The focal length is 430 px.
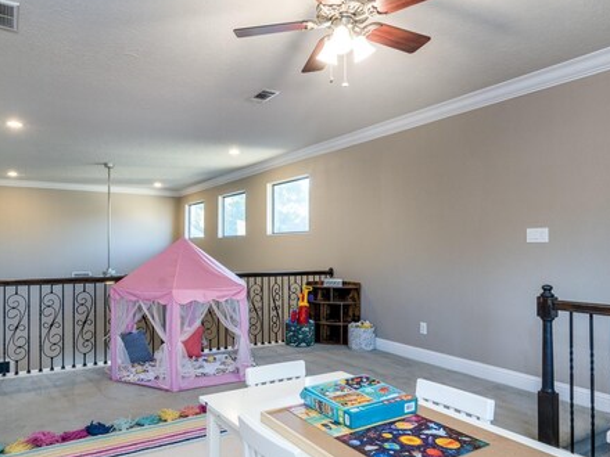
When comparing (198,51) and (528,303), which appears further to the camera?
(528,303)

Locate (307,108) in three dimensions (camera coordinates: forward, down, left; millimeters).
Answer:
(4590, -1253, -4)

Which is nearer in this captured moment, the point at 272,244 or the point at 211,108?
the point at 211,108

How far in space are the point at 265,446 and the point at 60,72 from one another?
3.49 meters

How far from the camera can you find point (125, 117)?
4602 mm

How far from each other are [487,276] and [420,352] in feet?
3.80

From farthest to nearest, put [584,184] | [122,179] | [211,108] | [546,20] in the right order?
[122,179] > [211,108] > [584,184] > [546,20]

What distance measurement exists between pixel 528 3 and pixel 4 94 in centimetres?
425

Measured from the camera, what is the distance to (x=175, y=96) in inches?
159

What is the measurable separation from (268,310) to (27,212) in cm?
561

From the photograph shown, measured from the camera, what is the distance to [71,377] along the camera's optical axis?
398 centimetres

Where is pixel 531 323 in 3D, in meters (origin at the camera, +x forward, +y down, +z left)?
(3.97, 0.83, -1.95)

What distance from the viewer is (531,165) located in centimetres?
400

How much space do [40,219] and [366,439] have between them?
924 centimetres

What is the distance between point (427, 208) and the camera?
483 cm

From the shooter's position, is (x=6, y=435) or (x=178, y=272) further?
(x=178, y=272)

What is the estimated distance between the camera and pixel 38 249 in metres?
8.48

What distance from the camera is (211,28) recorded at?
2848mm

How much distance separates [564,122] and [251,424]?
3.72 metres

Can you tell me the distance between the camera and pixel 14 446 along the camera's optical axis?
2.53 meters

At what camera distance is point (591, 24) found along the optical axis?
3070 millimetres

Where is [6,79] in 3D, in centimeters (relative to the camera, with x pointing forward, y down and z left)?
(347, -127, 255)

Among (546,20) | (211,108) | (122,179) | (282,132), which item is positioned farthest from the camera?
(122,179)
